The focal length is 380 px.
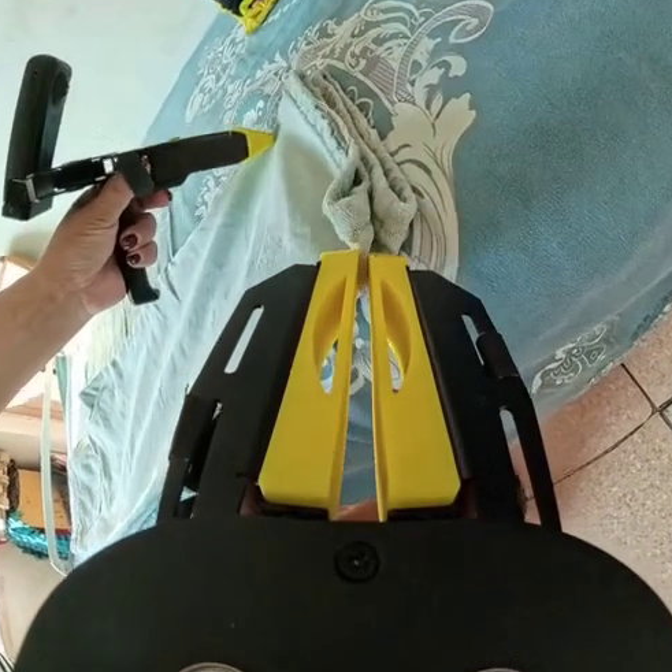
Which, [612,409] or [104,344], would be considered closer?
[612,409]

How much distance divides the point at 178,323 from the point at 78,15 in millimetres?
1063

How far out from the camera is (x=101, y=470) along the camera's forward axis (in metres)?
0.813

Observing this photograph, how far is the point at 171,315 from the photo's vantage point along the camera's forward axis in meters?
0.538

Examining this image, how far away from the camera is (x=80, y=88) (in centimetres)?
90.0

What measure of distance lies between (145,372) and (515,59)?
0.627 metres

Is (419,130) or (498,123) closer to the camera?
(498,123)

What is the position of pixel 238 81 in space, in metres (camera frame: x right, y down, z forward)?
(-0.177, -0.434, 0.564)

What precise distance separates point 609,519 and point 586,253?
0.740 m

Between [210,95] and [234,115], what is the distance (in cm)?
23.5

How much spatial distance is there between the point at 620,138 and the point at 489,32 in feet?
0.409

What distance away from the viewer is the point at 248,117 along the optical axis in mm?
489

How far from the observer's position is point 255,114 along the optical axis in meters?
0.475

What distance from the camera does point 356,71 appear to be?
1.028 feet

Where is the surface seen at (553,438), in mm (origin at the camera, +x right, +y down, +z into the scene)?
(461, 236, 748)

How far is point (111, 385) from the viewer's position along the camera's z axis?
72.7cm

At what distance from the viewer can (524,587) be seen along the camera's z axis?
4.7cm

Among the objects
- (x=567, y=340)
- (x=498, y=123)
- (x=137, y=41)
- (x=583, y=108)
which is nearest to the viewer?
(x=583, y=108)

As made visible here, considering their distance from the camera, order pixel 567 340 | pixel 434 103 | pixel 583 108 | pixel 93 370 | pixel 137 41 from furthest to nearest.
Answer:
pixel 93 370
pixel 137 41
pixel 567 340
pixel 434 103
pixel 583 108

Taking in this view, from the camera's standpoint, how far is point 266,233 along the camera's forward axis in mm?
356

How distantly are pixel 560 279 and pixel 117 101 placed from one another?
135.4 centimetres

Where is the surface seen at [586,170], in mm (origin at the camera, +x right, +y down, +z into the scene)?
(140, -87, 172)
